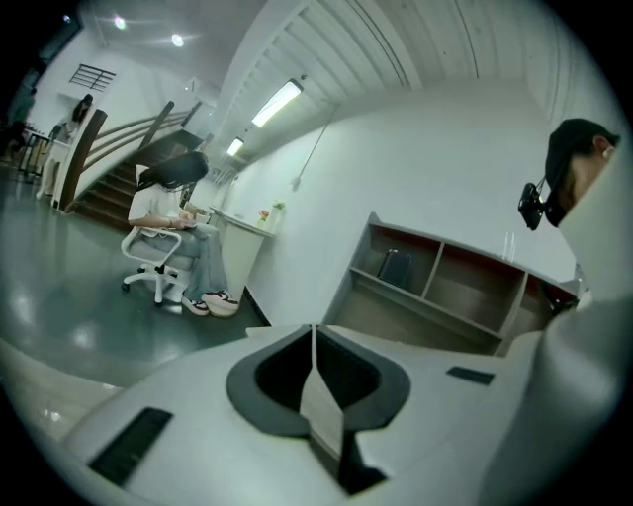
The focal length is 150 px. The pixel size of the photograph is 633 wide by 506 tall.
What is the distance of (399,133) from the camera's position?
76.2 centimetres

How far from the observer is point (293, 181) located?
1.423 m

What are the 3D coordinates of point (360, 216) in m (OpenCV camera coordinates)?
(0.246, -0.202, 0.820)

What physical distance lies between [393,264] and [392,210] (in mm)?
338

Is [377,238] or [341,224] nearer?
[377,238]

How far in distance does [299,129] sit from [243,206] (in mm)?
1556

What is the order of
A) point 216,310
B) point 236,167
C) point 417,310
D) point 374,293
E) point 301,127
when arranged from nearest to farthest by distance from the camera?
point 417,310 < point 374,293 < point 216,310 < point 301,127 < point 236,167

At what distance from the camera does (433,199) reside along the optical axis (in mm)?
567

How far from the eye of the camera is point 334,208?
973mm

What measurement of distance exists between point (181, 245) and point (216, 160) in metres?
5.198

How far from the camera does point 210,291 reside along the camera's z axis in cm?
81.9

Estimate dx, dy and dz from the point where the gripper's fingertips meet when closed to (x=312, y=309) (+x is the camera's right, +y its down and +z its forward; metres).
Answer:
(-0.039, 0.297, 0.763)

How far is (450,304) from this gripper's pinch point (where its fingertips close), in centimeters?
60.7

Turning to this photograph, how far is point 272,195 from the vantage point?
1.725 meters

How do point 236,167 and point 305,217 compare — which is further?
point 236,167

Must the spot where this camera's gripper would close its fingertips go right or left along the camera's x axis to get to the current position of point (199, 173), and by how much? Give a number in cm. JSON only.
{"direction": "left", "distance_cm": 69.0}

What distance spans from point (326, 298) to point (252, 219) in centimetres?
162.0

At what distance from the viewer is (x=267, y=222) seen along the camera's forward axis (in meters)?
1.363

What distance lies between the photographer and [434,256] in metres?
0.510

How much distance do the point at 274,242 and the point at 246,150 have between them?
140.64 inches

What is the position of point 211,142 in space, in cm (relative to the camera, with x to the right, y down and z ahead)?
(-266.9, -276.8, 279.6)

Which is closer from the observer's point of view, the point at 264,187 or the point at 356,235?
the point at 356,235

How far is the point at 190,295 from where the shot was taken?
2.811 ft

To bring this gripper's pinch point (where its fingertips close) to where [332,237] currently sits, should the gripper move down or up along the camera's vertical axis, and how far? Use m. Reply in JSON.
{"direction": "up", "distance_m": 0.144}

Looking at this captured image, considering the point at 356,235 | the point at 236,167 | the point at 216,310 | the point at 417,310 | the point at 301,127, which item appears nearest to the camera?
the point at 417,310

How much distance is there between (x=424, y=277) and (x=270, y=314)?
1.089m

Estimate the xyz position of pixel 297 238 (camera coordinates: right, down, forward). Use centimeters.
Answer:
(-15.5, -10.6, 115.2)
